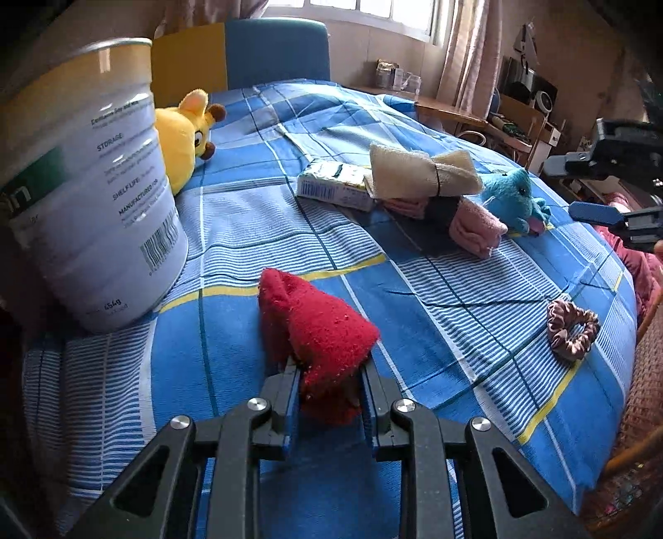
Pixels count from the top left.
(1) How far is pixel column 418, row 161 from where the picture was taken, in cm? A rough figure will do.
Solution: 19 cm
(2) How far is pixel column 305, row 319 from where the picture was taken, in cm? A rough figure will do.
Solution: 10 cm
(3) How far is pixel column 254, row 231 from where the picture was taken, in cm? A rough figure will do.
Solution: 20 cm
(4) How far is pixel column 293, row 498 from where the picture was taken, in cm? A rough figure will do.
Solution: 8 cm
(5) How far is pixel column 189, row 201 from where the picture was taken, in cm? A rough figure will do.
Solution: 22 cm
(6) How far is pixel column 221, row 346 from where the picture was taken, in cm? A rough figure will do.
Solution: 13 cm
